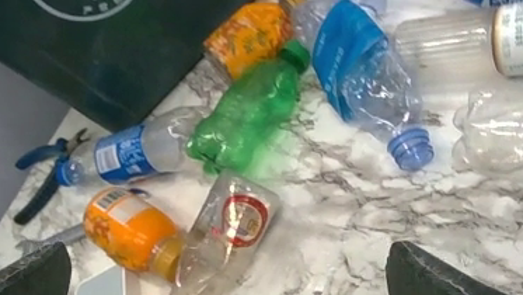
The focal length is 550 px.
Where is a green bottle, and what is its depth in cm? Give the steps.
Pixel: (260, 101)
Endpoints: (230, 87), (276, 127)
Apparent span = √((276 − 230)² + (127 − 87)²) = 61 px
Actual span ≈ 5.7 cm
Depth = focal length × actual span ÷ apparent span = 550 × 5.7 ÷ 61 = 51.4 cm
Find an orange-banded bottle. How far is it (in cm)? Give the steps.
Pixel: (257, 31)
Endpoints: (238, 9), (278, 53)
Apparent span = √((278 − 238)² + (53 − 9)²) = 59 px
Actual span ≈ 6.3 cm
Depth = focal length × actual span ÷ apparent span = 550 × 6.3 ÷ 59 = 58.7 cm
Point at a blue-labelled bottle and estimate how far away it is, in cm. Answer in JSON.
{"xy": [369, 87], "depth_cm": 44.8}
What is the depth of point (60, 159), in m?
0.710
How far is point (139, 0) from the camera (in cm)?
57.5
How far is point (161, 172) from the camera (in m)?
0.578
